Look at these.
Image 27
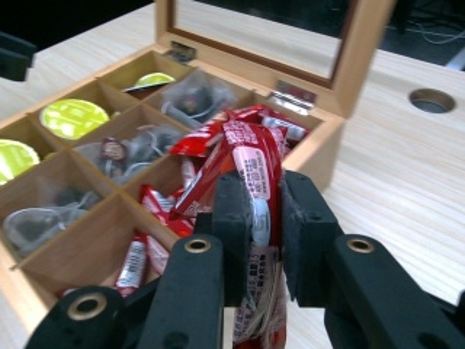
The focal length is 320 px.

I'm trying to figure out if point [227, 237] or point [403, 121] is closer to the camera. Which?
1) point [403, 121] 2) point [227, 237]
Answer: 2
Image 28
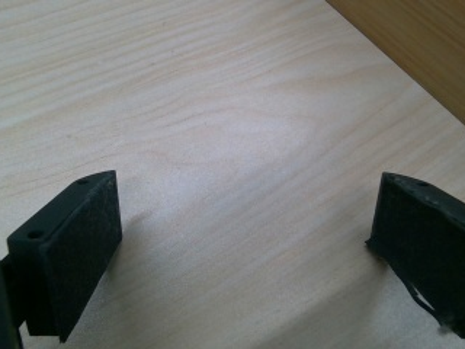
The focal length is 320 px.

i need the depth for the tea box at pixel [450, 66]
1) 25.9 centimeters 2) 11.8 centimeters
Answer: 2
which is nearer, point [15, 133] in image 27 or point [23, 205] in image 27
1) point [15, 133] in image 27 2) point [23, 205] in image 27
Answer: 2
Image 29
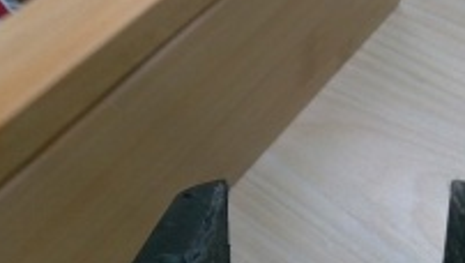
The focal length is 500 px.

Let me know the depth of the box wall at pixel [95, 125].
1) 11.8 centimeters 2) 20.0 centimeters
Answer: 1
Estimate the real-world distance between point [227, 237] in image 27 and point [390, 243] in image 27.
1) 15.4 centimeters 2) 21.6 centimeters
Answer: 2
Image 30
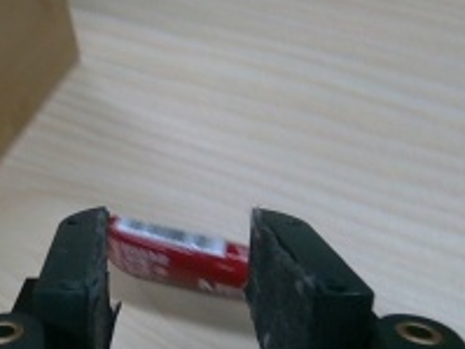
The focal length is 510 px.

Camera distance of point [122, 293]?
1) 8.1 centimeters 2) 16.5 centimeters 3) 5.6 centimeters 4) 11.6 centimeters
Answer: 2
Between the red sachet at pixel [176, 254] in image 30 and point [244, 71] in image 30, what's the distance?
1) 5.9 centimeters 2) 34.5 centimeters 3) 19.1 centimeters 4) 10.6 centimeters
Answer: 4
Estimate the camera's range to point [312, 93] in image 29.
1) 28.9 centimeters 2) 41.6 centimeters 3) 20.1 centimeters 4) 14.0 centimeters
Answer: 3
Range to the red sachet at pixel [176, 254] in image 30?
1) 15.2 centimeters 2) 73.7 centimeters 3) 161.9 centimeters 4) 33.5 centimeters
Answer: 1
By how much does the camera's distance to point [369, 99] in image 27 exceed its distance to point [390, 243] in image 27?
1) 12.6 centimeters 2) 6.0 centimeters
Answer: 1
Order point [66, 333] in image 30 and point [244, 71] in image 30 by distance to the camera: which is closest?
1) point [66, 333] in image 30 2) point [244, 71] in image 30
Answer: 1
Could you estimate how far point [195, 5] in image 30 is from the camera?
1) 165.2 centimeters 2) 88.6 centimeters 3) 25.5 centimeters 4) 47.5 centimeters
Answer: 3
